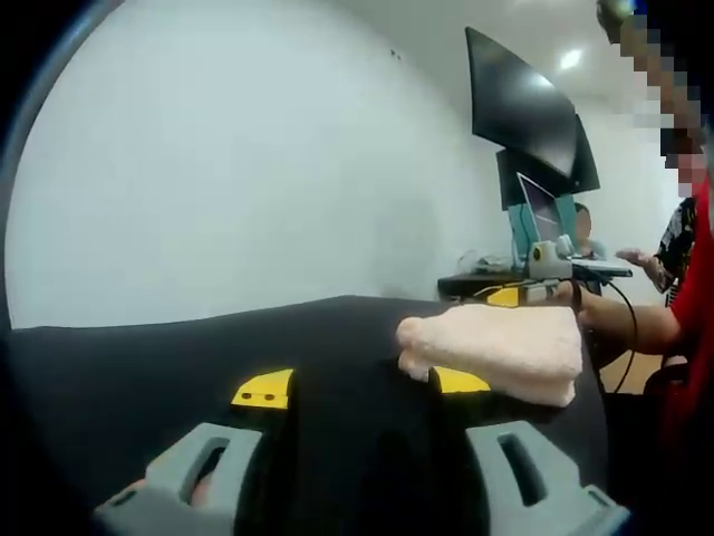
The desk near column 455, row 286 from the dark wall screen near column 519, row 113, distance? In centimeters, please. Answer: 95.8 cm
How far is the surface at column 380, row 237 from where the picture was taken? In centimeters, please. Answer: 93.4 cm
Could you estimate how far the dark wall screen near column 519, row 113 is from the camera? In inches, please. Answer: 17.4 in
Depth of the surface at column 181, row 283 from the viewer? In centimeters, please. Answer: 45.3 cm
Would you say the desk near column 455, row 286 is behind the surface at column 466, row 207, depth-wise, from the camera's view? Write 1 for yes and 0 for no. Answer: 0
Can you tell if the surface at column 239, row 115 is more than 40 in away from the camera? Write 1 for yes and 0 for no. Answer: 0
